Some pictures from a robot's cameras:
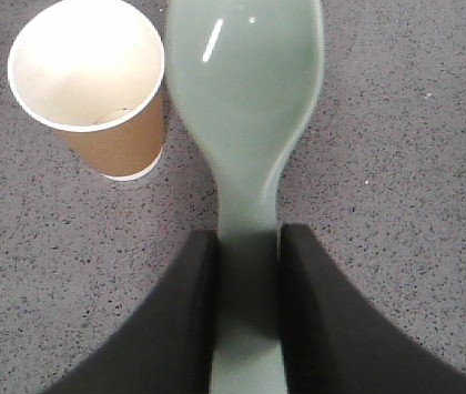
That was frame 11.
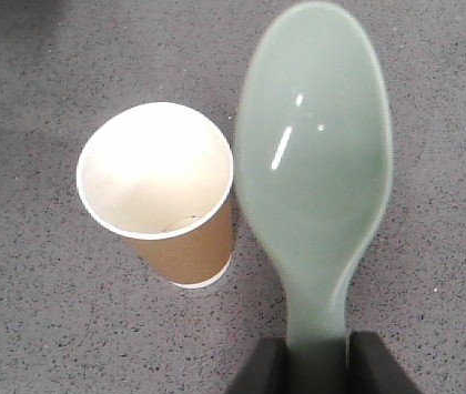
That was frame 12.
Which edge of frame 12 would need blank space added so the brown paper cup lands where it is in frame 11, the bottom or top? Bottom.
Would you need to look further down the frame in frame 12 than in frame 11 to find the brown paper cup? Yes.
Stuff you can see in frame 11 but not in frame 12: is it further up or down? Down.
